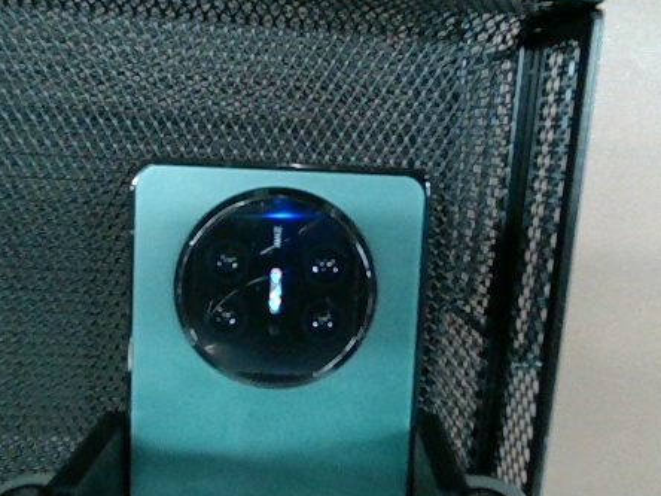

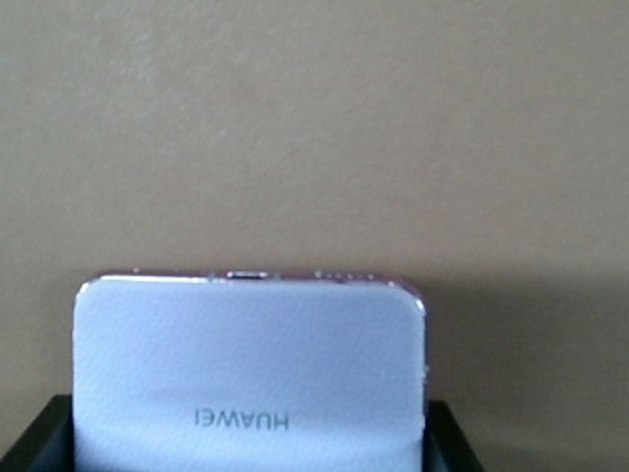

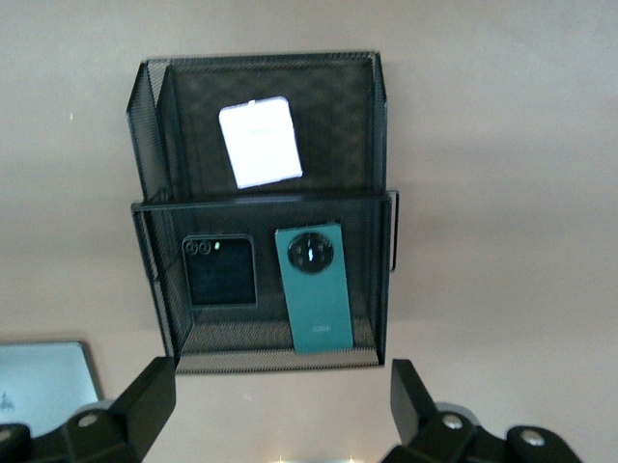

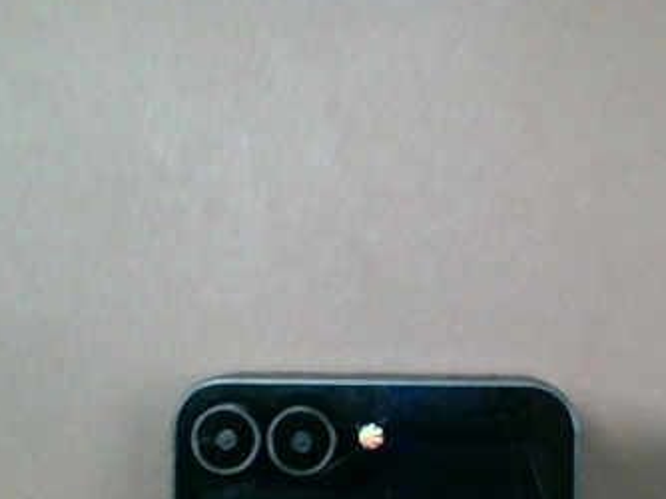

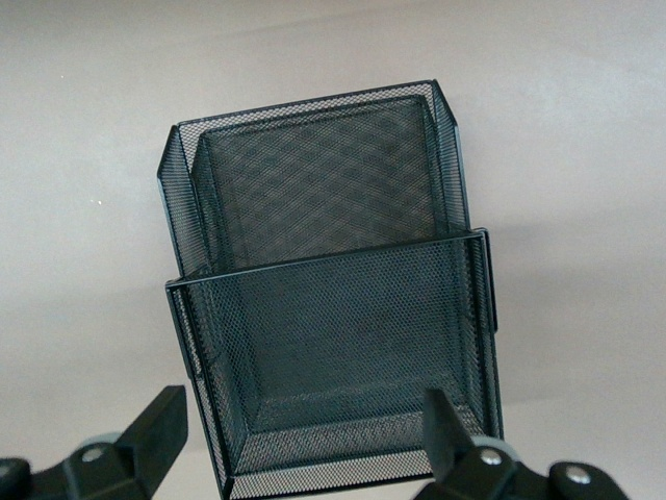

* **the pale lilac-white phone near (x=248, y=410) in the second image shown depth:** 13.4 cm
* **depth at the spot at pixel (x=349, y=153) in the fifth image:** 43.9 cm
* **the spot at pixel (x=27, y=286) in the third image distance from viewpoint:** 54.8 cm
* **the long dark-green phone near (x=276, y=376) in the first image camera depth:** 13.6 cm
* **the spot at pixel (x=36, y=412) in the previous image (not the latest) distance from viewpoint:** 16.2 cm
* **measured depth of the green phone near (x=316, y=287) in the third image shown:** 39.3 cm
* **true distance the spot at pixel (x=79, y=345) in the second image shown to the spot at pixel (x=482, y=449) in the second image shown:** 9.4 cm
